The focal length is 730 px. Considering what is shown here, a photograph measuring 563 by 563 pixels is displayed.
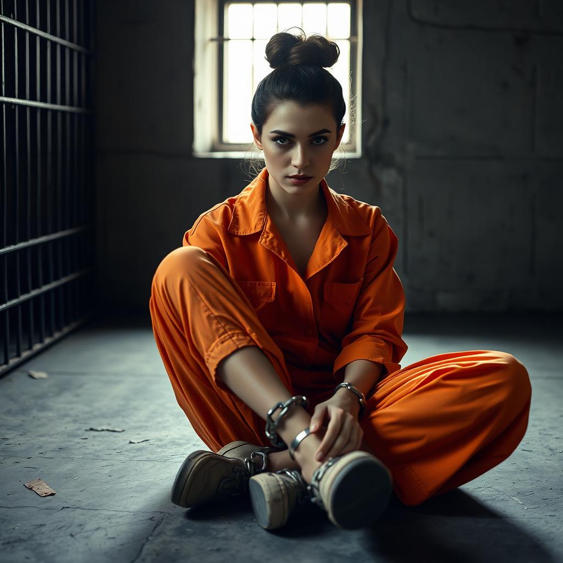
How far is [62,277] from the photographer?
3.97 metres

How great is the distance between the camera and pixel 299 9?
4.47 m

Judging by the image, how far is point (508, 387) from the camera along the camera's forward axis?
1672 millimetres

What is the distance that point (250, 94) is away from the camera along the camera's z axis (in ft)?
15.0

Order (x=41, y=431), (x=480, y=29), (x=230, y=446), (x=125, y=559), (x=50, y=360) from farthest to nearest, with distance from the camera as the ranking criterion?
(x=480, y=29) → (x=50, y=360) → (x=41, y=431) → (x=230, y=446) → (x=125, y=559)

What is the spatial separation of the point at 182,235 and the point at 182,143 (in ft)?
1.83

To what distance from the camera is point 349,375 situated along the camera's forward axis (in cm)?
180

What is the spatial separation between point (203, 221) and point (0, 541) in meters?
0.90

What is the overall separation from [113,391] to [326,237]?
131 cm

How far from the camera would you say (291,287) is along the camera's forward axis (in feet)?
6.26

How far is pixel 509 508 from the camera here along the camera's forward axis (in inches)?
70.8

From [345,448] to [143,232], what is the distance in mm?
3126

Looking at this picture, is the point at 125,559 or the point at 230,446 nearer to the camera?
the point at 125,559

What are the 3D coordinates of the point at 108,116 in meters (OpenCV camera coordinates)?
(-1.04, -0.99, 4.36)

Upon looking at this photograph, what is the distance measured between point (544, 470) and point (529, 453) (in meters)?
0.15

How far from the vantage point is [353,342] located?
1.89 m

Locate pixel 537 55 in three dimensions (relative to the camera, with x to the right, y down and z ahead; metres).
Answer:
(1.50, -1.32, 4.26)

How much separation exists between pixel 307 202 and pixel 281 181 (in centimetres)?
16

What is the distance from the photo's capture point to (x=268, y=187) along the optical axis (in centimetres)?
205

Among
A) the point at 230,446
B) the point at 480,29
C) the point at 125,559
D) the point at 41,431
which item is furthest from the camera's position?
the point at 480,29

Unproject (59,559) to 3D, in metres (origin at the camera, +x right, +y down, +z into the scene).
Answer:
(-0.46, 0.58, 1.51)

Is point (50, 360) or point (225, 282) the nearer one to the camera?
point (225, 282)

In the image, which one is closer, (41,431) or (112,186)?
(41,431)
